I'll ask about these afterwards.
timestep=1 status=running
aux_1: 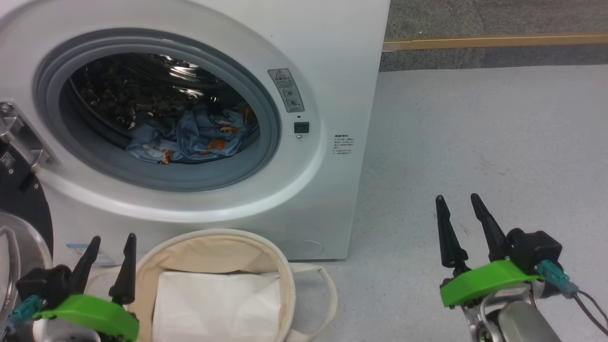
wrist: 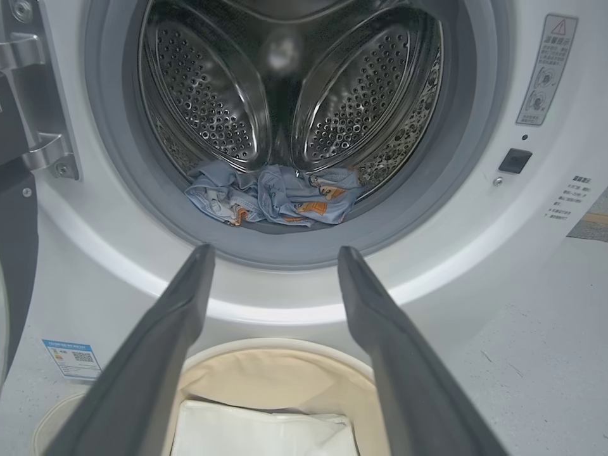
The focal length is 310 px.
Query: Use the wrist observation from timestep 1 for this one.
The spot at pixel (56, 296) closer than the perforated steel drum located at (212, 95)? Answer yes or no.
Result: yes
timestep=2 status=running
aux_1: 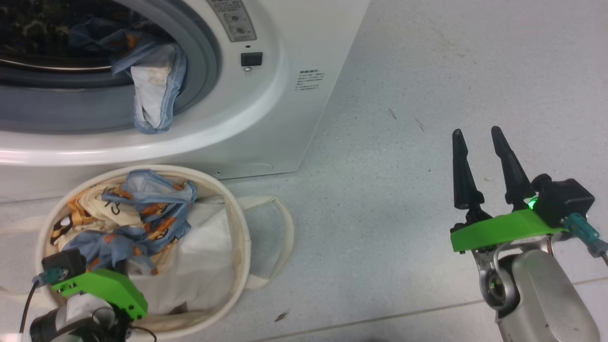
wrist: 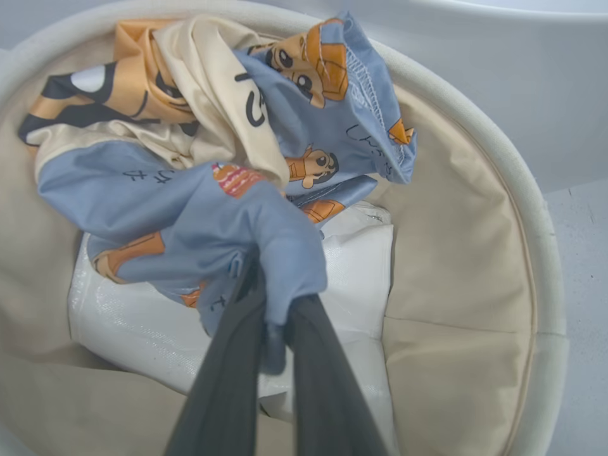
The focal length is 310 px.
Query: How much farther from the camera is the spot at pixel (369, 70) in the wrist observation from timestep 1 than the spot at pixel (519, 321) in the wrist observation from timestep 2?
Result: 39.3 cm
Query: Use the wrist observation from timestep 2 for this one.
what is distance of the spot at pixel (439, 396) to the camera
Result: approx. 19.7 cm
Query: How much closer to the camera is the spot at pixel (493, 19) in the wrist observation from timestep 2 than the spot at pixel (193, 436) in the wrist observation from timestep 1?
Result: 23.4 cm
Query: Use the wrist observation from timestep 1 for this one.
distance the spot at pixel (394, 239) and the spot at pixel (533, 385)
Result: approx. 58.5 cm
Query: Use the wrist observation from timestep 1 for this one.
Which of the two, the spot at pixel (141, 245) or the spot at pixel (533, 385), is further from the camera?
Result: the spot at pixel (533, 385)
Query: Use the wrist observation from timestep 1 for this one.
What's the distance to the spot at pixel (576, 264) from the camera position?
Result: approx. 102.9 cm
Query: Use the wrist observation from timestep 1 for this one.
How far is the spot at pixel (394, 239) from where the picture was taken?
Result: approx. 34.8 cm
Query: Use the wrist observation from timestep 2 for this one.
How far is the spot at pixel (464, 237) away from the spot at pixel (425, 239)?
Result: approx. 3.2 cm
